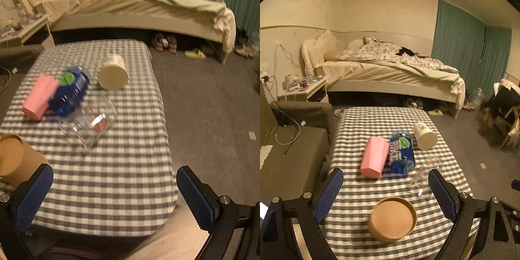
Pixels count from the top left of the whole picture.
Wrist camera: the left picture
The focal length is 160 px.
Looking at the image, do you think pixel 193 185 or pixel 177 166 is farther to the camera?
pixel 177 166

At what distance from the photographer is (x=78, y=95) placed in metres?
0.305

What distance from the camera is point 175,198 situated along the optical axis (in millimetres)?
248

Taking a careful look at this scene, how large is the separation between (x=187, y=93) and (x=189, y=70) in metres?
0.324

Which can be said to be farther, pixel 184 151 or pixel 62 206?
pixel 184 151

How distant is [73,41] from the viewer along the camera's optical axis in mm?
1489

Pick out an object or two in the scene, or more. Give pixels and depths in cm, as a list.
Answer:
- brown cup (13, 159): 18.6 cm
- table (115, 179): 26.0 cm
- pink cup (39, 97): 29.3 cm

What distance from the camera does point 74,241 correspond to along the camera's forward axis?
56.9cm

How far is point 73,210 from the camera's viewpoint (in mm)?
226

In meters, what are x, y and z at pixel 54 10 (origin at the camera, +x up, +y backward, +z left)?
(1.129, -1.026, 0.693)

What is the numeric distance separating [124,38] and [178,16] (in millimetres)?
686

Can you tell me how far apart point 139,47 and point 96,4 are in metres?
1.013

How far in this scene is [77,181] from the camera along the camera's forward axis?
253 mm

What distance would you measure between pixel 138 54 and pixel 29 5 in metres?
1.445

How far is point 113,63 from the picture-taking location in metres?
0.323

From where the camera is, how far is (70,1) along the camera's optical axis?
3.194ft

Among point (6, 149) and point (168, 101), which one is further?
point (168, 101)

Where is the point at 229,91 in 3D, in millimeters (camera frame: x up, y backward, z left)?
(322, -1159, -896)
